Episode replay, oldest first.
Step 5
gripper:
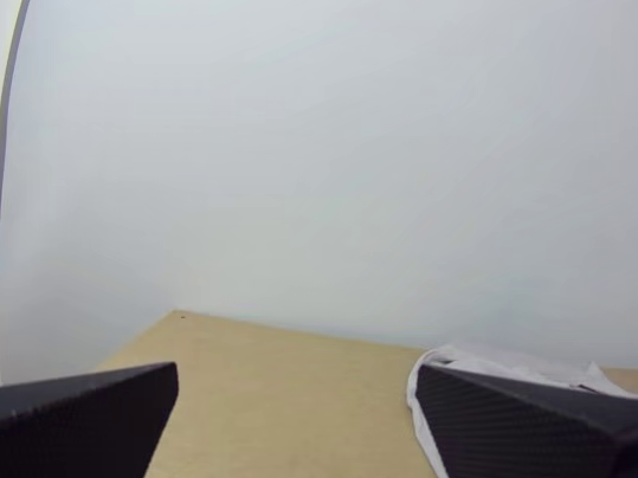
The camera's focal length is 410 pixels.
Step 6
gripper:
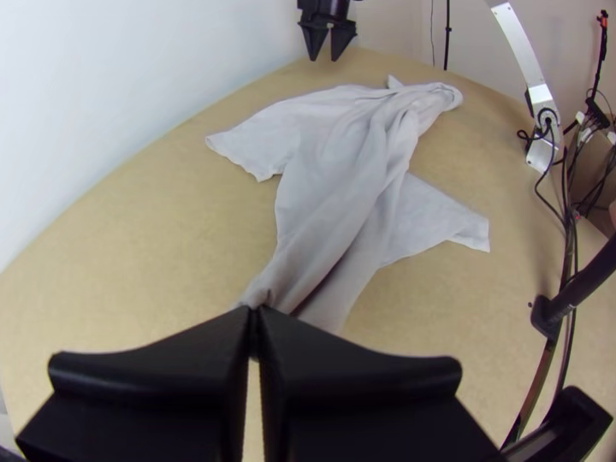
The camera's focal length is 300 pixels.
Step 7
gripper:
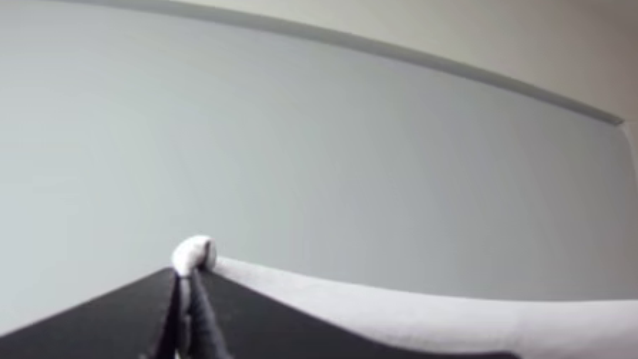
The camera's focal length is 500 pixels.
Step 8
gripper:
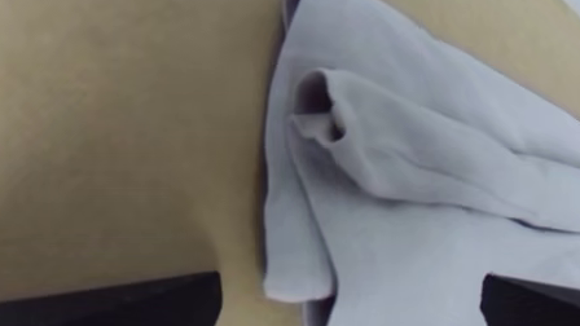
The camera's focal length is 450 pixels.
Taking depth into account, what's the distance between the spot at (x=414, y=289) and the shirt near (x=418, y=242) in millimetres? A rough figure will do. 17 millimetres
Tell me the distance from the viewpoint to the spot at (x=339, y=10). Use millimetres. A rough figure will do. 155 millimetres
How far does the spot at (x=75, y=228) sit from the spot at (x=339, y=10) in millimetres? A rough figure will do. 114 millimetres
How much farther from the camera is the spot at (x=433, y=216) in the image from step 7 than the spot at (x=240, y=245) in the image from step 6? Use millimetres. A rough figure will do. 519 millimetres
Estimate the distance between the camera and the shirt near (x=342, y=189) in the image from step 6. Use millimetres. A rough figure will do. 380 millimetres
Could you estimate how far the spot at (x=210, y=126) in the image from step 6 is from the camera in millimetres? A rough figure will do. 560 millimetres
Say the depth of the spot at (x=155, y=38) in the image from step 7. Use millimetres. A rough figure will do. 830 millimetres
